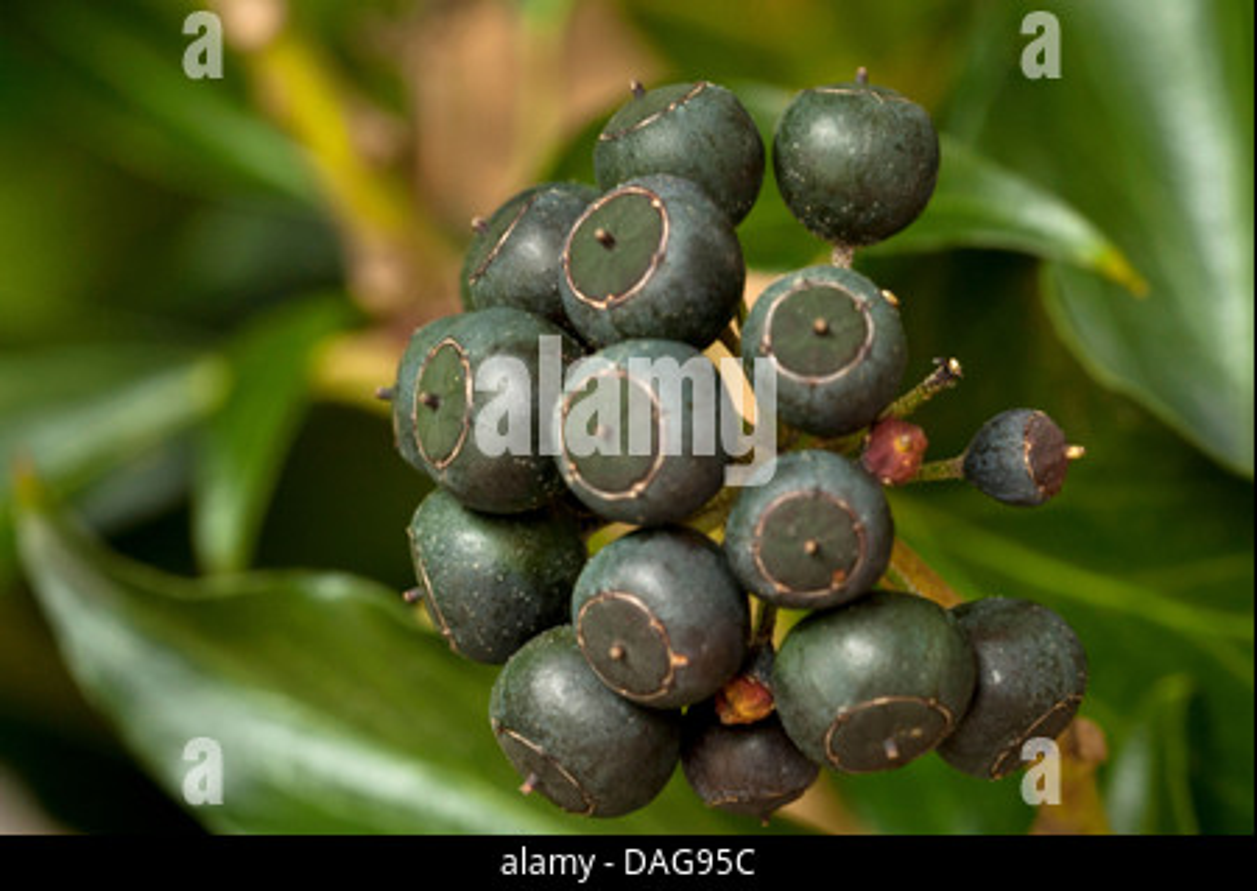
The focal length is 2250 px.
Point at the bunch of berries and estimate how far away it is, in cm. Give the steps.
Location: (652, 462)
Edges: (635, 87), (797, 797)
Apparent span = √((797 − 635)² + (797 − 87)²) = 728 px
True span ≈ 2.8 cm
Distance from the camera = focal length × true span ÷ apparent span = 2250 × 2.8 ÷ 728 = 8.7 cm
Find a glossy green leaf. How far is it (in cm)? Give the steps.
Location: (294, 699)
Edges: (32, 582), (747, 828)
Apparent span = √((747 − 32)² + (828 − 582)²) = 756 px
True span ≈ 4.2 cm
Distance from the camera = focal length × true span ÷ apparent span = 2250 × 4.2 ÷ 756 = 12.5 cm
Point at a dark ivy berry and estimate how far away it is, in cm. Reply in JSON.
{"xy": [872, 682], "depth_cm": 8.4}
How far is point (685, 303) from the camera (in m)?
0.09
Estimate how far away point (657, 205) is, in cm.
8.7
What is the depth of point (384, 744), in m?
0.12
